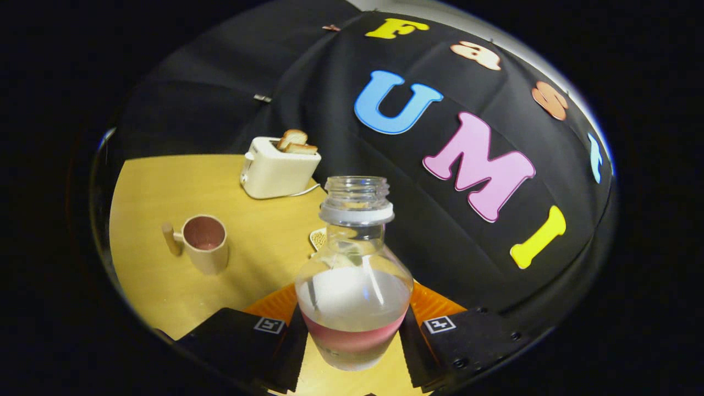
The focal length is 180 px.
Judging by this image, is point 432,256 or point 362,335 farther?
point 432,256

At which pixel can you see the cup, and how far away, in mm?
(204, 242), 259 mm

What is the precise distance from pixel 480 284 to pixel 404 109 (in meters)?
0.829

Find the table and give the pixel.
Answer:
(165, 181)

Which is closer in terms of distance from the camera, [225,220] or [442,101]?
[225,220]

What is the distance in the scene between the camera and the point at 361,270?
0.268 ft

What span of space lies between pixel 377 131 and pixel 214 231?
0.636 meters

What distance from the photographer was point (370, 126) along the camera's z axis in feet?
2.098

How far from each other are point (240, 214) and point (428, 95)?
2.486 ft

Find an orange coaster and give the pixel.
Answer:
[434,303]

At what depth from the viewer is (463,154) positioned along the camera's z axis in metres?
0.499

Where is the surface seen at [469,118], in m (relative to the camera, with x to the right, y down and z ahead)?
(0.388, -0.339, 0.454)

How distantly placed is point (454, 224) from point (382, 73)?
2.450ft

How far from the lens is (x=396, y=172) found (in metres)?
0.630

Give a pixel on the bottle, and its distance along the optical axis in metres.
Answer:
(353,286), 0.078 metres

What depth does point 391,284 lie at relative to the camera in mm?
83

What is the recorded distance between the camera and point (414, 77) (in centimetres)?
50.3

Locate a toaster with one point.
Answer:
[278,168]

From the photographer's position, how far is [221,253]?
228 millimetres

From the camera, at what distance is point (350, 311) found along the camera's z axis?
2.89 inches

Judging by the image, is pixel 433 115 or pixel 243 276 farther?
pixel 433 115

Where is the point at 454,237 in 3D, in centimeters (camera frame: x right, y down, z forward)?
(34.8, 13.2, 56.5)
